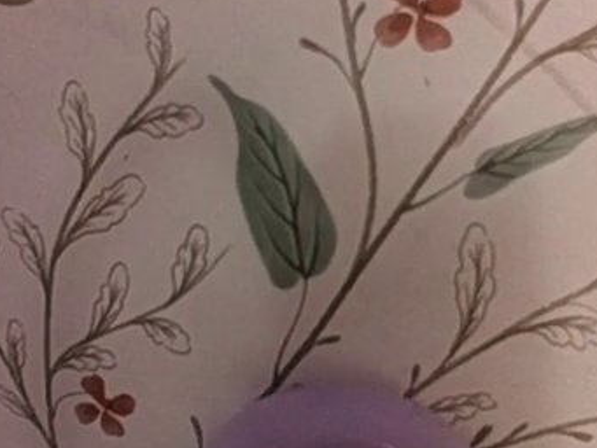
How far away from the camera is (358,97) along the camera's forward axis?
9.0cm

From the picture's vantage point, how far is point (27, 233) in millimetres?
101

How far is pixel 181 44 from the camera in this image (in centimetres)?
9.3

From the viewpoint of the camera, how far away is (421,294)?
0.092m

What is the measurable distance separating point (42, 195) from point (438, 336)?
0.235 ft

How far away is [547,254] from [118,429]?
81 millimetres

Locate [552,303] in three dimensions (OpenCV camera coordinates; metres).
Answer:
(0.040, 0.013, 0.089)

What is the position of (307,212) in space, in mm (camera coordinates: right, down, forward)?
(1, -2, 93)

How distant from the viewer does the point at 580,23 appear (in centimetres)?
8.3

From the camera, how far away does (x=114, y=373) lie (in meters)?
0.101

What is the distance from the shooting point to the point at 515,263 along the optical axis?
8.9cm

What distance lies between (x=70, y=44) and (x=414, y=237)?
67mm

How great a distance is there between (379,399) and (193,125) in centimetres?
5.1

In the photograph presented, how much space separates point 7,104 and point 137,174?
0.098 ft

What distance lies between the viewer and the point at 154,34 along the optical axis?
0.307 ft

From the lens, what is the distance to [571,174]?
8.6 centimetres

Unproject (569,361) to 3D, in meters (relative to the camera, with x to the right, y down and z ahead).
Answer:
(0.044, 0.023, 0.089)

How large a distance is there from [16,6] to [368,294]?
8.1 centimetres
